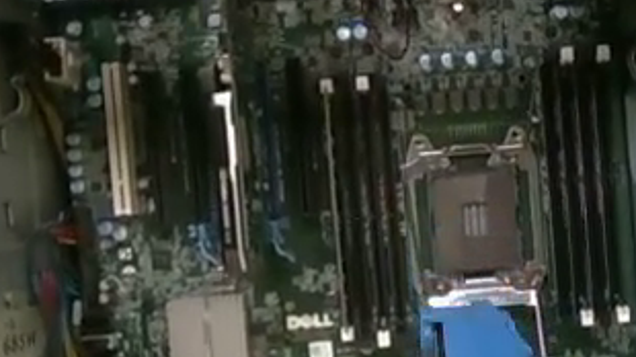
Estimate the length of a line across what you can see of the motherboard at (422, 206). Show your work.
Real span ≈ 31.6 cm
Edge pixels: (83, 224), (630, 196)
Span in pixels = √((630 − 83)² + (224 − 196)²) = 548 px
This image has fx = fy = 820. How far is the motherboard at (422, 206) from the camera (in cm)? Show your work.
Distance from the camera = focal length × real span ÷ span in pixels = 820 × 31.6 ÷ 548 = 47.3 cm
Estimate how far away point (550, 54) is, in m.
0.467
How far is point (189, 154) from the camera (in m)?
0.468
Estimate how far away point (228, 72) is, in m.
0.404
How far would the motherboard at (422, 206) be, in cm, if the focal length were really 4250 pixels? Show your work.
Distance from the camera = focal length × real span ÷ span in pixels = 4250 × 31.6 ÷ 548 = 245.1 cm
